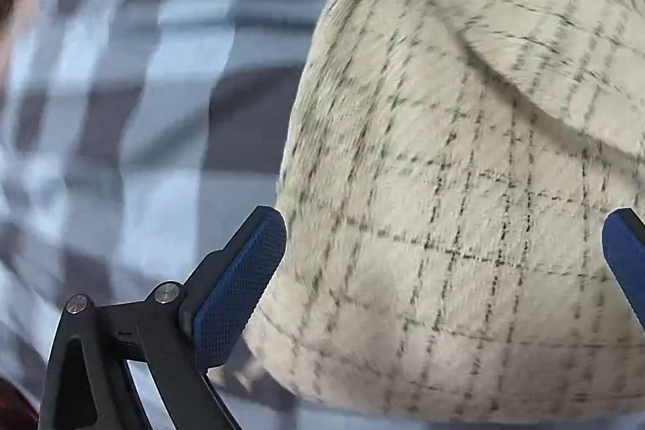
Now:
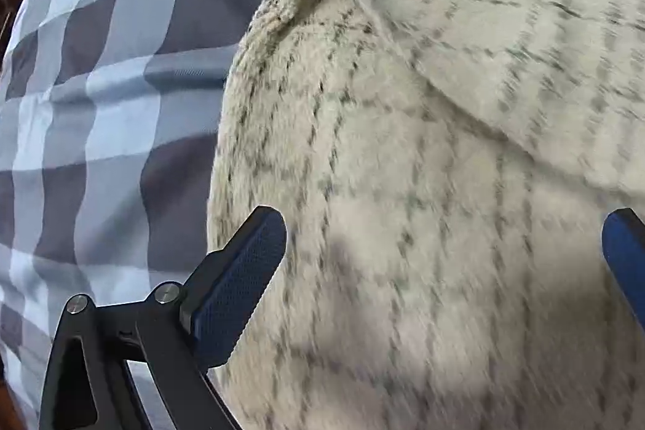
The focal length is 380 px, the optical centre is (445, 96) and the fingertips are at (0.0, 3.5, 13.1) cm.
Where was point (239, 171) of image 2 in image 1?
[327, 81]
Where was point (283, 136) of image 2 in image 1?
[363, 62]
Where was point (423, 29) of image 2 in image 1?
[468, 12]
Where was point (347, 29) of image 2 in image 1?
[414, 0]
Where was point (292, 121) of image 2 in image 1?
[371, 54]
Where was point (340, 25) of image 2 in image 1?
out of view
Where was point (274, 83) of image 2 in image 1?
[357, 27]
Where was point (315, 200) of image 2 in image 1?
[383, 107]
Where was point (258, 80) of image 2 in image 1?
[345, 23]
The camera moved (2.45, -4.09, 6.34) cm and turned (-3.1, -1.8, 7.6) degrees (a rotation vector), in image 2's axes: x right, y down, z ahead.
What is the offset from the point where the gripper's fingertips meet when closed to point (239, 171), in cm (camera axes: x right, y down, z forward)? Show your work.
Match in image 1: (327, 81)
Lens distortion: too large to triangulate
Estimated depth ≈ 13.8 cm
Right of the camera ≈ -8.5 cm
Down from the camera ≈ 3.1 cm
Offset = (right, down, depth) − fingertips = (-8.5, 3.1, 13.8) − (0.0, 3.5, 13.1) = (-8.5, -0.4, 0.7) cm
Between the fingers? no
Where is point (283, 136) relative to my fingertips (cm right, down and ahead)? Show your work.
Match in image 1: (363, 62)
Lens distortion: too large to triangulate
Estimated depth ≈ 14.6 cm
Right of the camera ≈ -6.7 cm
Down from the camera ≈ 1.6 cm
Offset = (right, down, depth) − fingertips = (-6.7, 1.6, 14.6) − (0.0, 3.5, 13.1) = (-6.7, -1.9, 1.5) cm
Between the fingers? no
